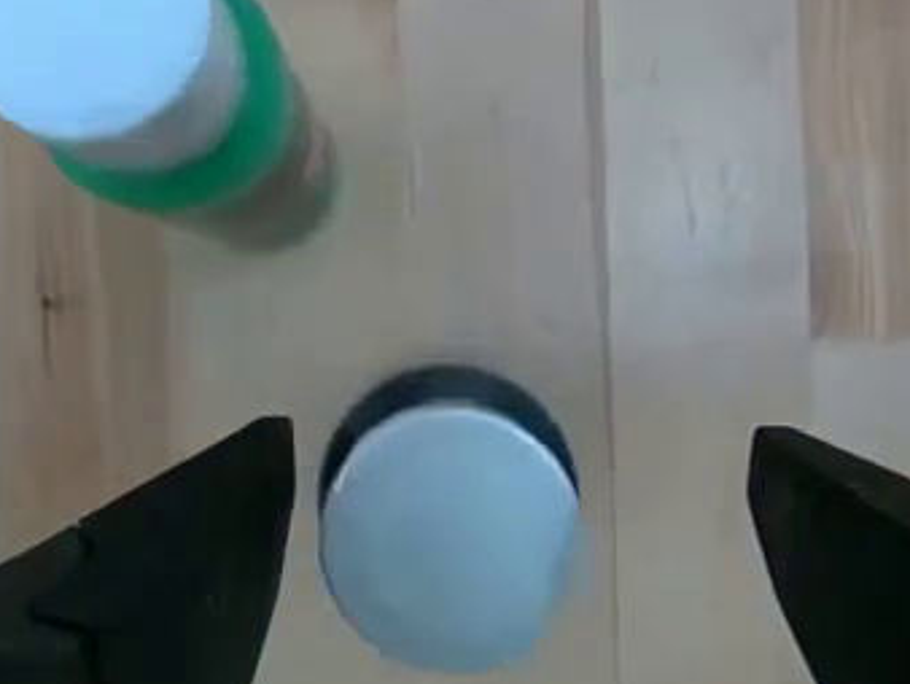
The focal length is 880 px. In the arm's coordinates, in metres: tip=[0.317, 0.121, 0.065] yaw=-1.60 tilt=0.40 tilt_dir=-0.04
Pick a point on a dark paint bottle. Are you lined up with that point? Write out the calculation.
Dark paint bottle: pixel (445, 513)
Spot straight below the gripper: (529, 456)
Offset right in the image: about -0.010 m
Offset up in the image: about -0.002 m
Image right, in the arm's axes = (cos(yaw), sin(yaw)) = (cos(-1.60), sin(-1.60)) = (-0.029, -1.000)
Image up, in the arm's axes = (-sin(yaw), cos(yaw)) = (1.000, -0.029)
Move = offset right * image right + offset up * image up = -0.010 * (-0.029, -1.000) + (-0.002) * (1.000, -0.029) = (-0.002, 0.010) m
New position = tip + move = (0.317, 0.121) + (-0.002, 0.010) = (0.315, 0.131) m
Length of the move = sqrt((-0.002)^2 + 0.010^2) = 0.010 m
Lined up (within 0.02 m)? 0.010 < 0.02, so yes
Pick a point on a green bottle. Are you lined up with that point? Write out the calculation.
Green bottle: pixel (130, 68)
Spot straight below the gripper: (529, 456)
Offset right in the image: about -0.042 m
Offset up in the image: about 0.042 m
Image right, in the arm's axes = (cos(yaw), sin(yaw)) = (cos(-1.60), sin(-1.60)) = (-0.029, -1.000)
Image up, in the arm's axes = (-sin(yaw), cos(yaw)) = (1.000, -0.029)
Move = offset right * image right + offset up * image up = -0.042 * (-0.029, -1.000) + 0.042 * (1.000, -0.029) = (0.043, 0.041) m
New position = tip + move = (0.317, 0.121) + (0.043, 0.041) = (0.360, 0.162) m
Length of the move = sqrt(0.043^2 + 0.041^2) = 0.059 m
Lined up (within 0.02 m)? 0.059 >= 0.02, so no
